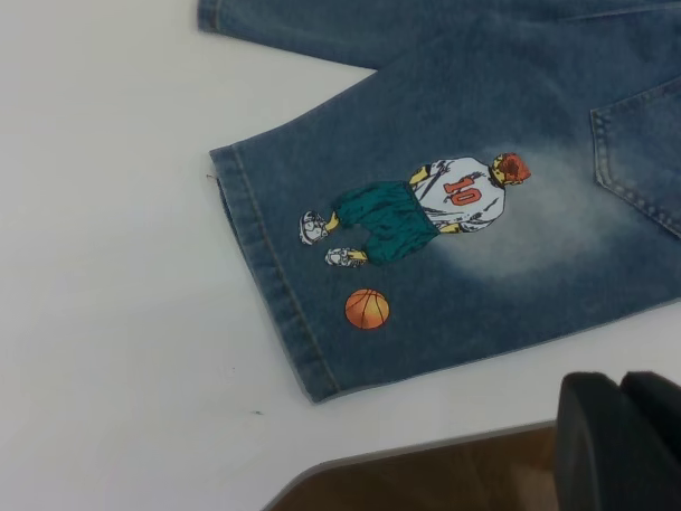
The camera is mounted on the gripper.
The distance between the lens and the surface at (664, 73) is forty-seven centimetres.
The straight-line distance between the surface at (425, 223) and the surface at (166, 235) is sixteen centimetres.
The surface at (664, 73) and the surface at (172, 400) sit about thirty-nine centimetres from each other.
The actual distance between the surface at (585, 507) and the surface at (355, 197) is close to thirty-five centimetres.
